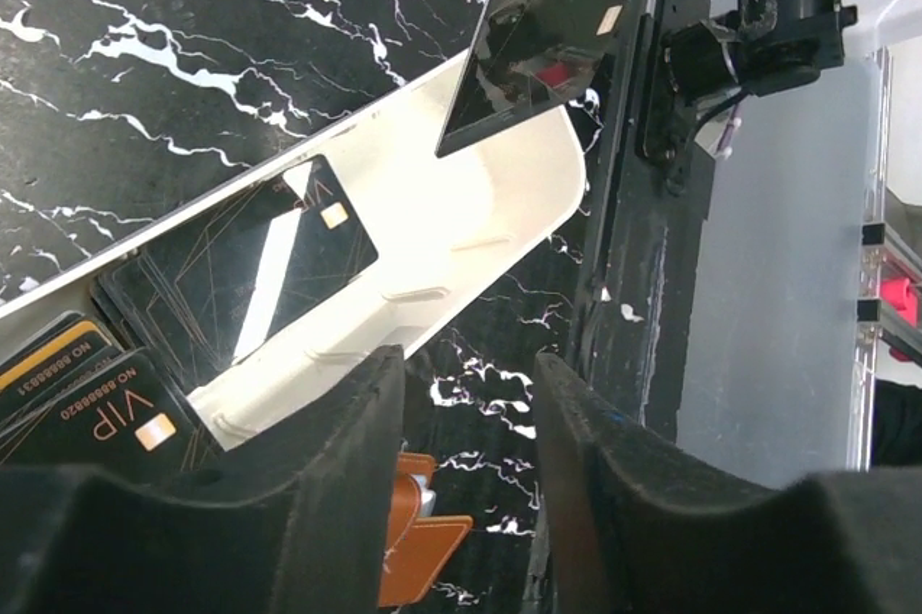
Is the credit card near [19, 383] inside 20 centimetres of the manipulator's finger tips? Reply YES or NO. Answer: YES
